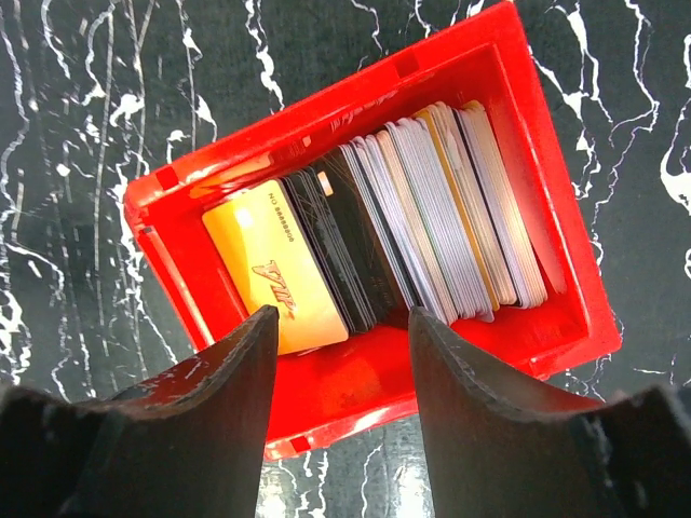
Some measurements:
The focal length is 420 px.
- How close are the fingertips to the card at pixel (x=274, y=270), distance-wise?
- Distance is 75 millimetres.
